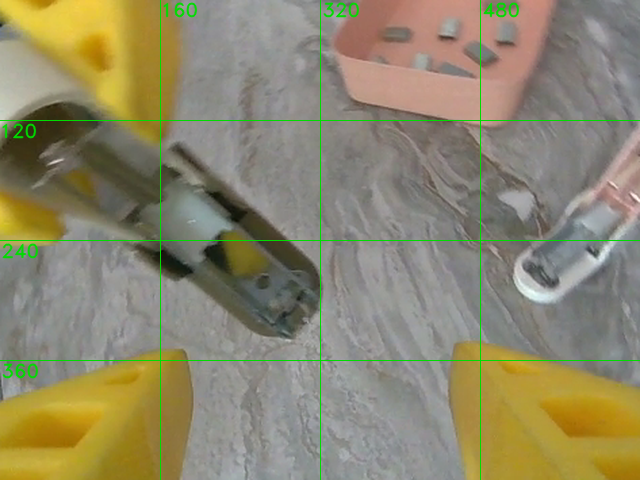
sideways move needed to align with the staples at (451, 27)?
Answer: 0.106 metres right
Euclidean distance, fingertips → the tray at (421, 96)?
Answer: 0.270 metres
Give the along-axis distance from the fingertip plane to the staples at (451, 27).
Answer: 0.346 metres
